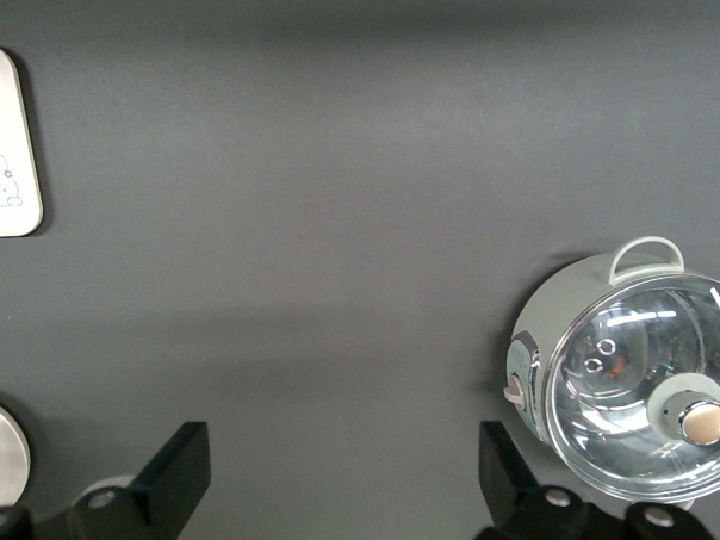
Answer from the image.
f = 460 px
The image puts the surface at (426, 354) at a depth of 59.2 centimetres.
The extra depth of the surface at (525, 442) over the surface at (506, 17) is 10.0 centimetres.
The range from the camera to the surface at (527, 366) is 48.5 centimetres.
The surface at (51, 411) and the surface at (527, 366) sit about 62.0 centimetres from each other.
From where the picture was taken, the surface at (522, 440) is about 61.1 centimetres away.
